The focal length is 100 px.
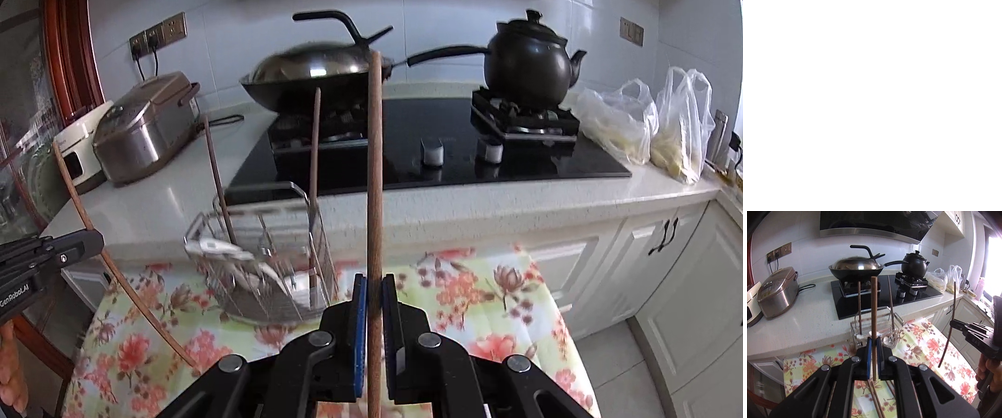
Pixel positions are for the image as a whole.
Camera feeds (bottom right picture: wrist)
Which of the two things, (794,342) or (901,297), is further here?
(901,297)

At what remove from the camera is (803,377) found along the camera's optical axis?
0.244 metres

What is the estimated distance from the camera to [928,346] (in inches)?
15.62

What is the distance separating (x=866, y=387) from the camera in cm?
26.1

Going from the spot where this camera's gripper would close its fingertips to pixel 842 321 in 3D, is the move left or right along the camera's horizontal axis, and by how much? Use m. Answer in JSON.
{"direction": "left", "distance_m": 0.121}

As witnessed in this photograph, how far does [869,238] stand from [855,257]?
40.7cm

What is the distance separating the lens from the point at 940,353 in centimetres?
36.3

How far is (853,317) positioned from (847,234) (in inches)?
24.27

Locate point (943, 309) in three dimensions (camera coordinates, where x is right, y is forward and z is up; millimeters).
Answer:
(606, 705, 57)

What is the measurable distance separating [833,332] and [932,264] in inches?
59.47

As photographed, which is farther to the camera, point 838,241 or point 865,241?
point 865,241

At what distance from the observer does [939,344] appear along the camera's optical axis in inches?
16.01

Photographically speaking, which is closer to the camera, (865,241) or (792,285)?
(792,285)

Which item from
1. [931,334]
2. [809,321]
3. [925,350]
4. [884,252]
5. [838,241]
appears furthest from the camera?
[884,252]

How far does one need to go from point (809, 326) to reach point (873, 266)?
0.409 metres

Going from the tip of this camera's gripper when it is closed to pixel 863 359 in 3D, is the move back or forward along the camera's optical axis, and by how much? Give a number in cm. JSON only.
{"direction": "back", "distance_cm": 4.9}

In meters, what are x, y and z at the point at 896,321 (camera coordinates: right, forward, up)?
(0.080, 0.346, -0.020)

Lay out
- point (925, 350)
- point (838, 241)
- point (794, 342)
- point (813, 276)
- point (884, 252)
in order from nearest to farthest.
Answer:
1. point (794, 342)
2. point (925, 350)
3. point (838, 241)
4. point (813, 276)
5. point (884, 252)

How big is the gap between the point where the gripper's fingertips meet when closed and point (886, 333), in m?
0.139

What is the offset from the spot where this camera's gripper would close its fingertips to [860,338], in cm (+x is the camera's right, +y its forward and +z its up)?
(-3.5, 11.5, -2.2)

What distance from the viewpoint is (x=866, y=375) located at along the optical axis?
2.54 inches

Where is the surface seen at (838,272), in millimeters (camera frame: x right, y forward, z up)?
(-164, 395, 197)

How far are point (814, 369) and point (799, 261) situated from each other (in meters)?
0.740

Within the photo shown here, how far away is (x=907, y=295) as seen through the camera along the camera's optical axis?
0.555 meters

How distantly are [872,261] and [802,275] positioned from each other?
581 mm

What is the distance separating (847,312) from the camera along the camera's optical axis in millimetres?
396

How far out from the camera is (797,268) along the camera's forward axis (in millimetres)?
523
